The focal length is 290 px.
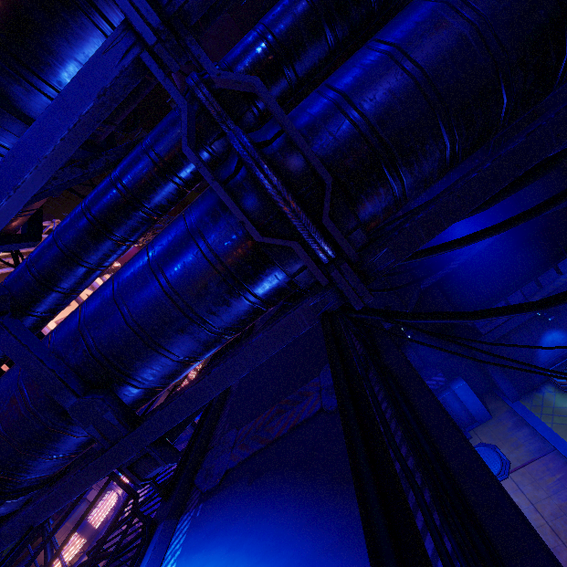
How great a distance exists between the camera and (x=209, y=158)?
3.13 metres

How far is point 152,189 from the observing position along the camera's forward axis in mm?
3123

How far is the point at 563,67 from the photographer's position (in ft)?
7.24

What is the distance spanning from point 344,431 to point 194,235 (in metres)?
2.00

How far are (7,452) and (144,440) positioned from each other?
1.75 metres

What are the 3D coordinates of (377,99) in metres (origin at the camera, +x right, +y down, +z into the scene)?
(0.69, -1.36, 2.16)

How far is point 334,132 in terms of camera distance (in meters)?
2.23

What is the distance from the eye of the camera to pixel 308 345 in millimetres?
5775

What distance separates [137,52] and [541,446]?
18.8 meters

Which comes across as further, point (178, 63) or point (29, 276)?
point (29, 276)

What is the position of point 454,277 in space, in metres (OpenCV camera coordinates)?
(9.35, -0.34, 15.90)

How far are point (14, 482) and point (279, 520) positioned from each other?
10.0 feet

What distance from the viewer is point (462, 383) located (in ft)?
49.2

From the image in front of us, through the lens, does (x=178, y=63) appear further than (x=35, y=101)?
No

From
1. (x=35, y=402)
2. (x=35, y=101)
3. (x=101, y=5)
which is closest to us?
(x=101, y=5)

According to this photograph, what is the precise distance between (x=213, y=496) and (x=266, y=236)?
363 centimetres

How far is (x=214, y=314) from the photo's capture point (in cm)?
267

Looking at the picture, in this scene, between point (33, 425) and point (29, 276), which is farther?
point (29, 276)

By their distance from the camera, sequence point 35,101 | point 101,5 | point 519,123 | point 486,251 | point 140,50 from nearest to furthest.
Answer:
point 140,50 → point 101,5 → point 35,101 → point 519,123 → point 486,251

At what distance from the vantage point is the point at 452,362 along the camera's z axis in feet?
54.0

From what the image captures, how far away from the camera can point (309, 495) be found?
9.13ft

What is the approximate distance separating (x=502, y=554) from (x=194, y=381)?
224 cm

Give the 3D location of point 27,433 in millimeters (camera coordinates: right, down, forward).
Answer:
(-2622, 1539, 3006)
